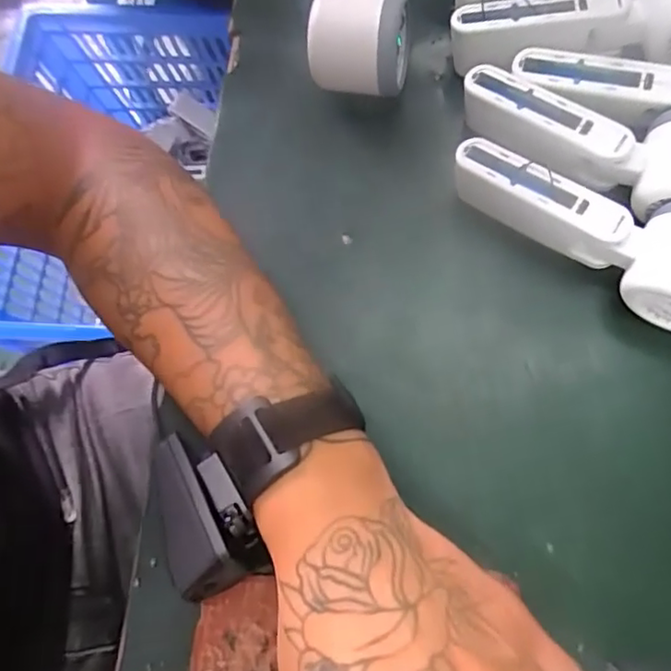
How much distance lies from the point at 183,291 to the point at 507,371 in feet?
0.579

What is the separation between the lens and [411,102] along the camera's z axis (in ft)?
1.292

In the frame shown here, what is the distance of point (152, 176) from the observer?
0.319 m

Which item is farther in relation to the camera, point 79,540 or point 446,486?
point 79,540

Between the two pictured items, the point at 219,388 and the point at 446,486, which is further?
the point at 446,486

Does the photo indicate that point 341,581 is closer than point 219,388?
Yes

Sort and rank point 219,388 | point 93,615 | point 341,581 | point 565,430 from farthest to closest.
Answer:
point 93,615 > point 565,430 > point 219,388 > point 341,581

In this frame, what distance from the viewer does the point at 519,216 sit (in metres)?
0.335

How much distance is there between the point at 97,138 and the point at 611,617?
35.2 cm

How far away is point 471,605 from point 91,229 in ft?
0.804

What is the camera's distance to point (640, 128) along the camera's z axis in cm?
33.9

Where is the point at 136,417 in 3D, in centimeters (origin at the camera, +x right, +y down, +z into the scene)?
(-15.1, 6.2, 50.2)

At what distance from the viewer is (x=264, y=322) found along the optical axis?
29.2 cm

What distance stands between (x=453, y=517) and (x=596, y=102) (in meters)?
0.247

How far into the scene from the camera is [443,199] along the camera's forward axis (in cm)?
36.0

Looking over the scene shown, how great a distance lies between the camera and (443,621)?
9.03 inches

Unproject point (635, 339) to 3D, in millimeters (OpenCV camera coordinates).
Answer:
(169, 2, 327)

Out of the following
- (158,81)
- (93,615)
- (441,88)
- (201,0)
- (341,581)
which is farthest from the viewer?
(158,81)

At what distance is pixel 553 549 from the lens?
0.312m

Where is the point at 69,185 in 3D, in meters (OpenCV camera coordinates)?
(-0.128, -0.075, 0.312)

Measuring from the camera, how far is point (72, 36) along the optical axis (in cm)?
86.1

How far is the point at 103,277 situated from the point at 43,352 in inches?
9.13

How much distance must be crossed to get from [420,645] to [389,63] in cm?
30.4
